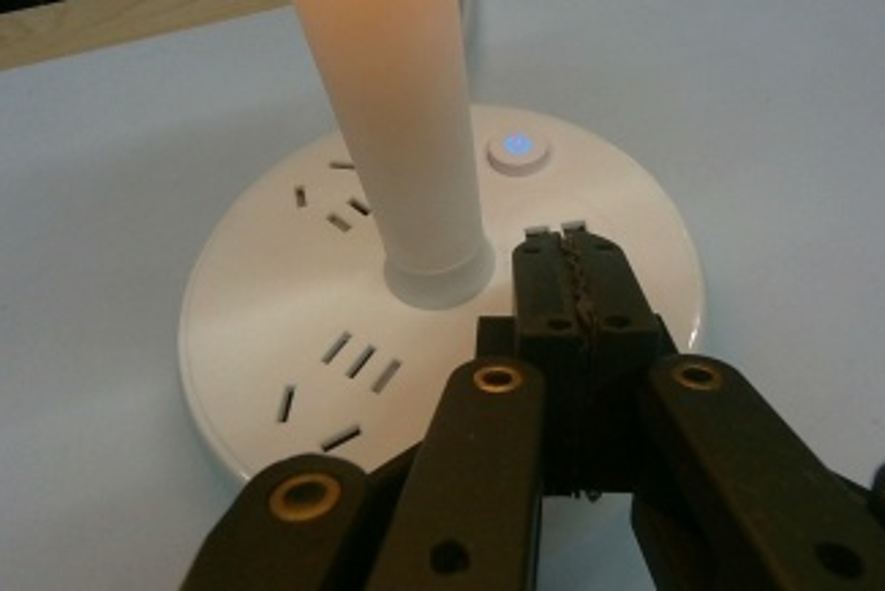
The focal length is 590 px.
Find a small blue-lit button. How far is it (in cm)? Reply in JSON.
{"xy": [516, 148], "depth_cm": 15.0}
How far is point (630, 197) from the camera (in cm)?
14.3
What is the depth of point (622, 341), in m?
0.08
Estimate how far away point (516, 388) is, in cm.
7.1
